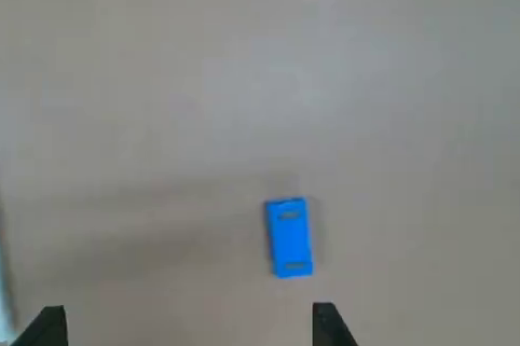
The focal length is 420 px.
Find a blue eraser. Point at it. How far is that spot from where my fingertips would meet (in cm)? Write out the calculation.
Where the fingertips would meet: pixel (193, 306), depth ≈ 15.6 cm
Blue eraser: pixel (287, 215), depth ≈ 58.1 cm
Forward = object depth − fingertip depth = 58.1 − 15.6 = 42.5 cm
Right of the fingertips ≈ 10.8 cm
Down from the fingertips ≈ 2.1 cm
Straight-line distance = √(forward² + right² + down²) = √(42.5² + 10.8² + 2.1²) = 43.9 cm
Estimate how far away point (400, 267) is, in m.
0.614
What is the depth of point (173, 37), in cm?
59.9
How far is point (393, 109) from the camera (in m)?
0.598
